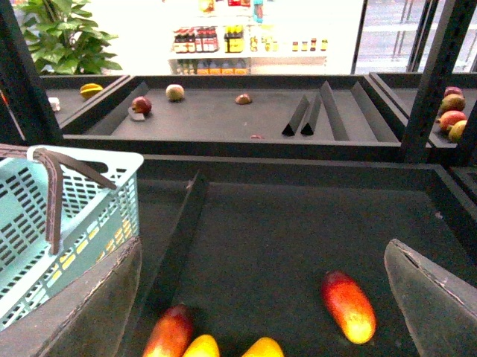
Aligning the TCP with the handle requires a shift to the left.
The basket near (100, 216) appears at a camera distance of forty-seven centimetres.
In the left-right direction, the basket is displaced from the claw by twenty-three centimetres left.
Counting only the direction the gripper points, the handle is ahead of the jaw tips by twenty-six centimetres.
